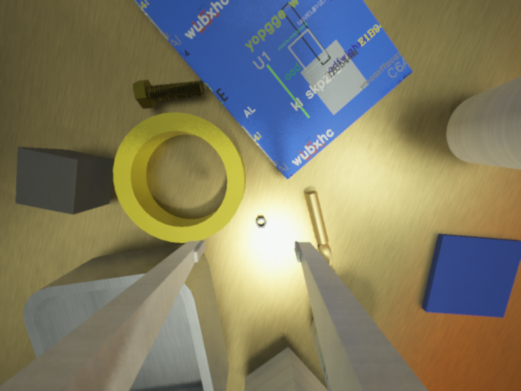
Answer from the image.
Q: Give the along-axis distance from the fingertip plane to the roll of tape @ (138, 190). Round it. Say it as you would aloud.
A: Six centimetres.
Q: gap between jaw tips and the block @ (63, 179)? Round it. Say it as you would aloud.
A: Fourteen centimetres.
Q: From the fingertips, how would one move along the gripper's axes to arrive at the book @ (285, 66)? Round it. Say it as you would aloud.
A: Right: two centimetres / up: twelve centimetres / forward: seven centimetres.
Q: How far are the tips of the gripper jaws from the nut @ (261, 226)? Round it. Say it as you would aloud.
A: Seven centimetres.
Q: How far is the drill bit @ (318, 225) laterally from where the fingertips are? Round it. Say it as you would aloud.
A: Right: six centimetres.
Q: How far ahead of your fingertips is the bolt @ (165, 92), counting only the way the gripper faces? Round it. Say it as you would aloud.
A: Seven centimetres.
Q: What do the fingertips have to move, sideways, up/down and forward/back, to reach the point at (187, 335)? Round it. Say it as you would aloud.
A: Left: seven centimetres / down: thirteen centimetres / forward: six centimetres.
